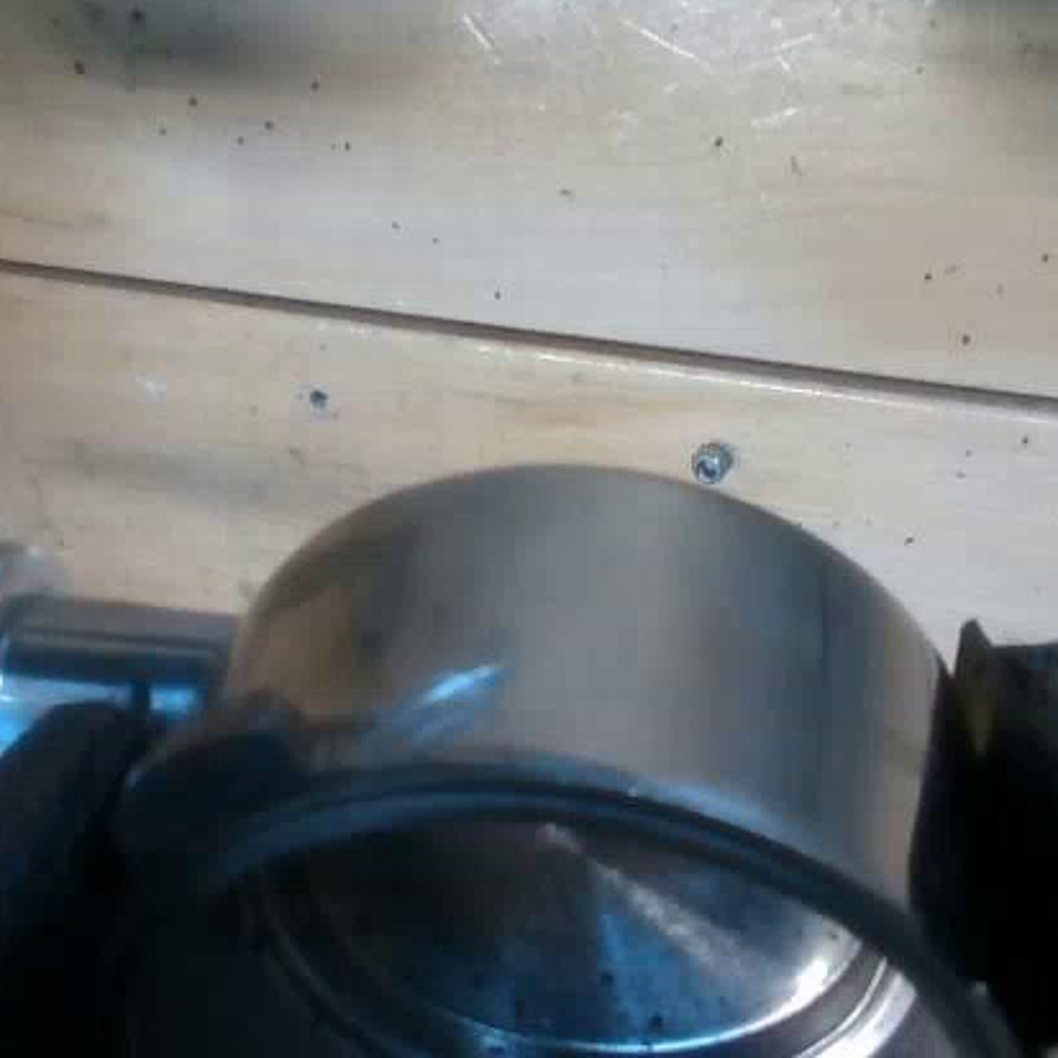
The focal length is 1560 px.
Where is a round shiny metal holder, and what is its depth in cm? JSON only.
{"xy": [613, 803], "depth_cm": 8.6}
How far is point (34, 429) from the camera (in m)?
0.30
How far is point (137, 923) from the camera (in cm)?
9.3
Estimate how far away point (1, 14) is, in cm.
24.4
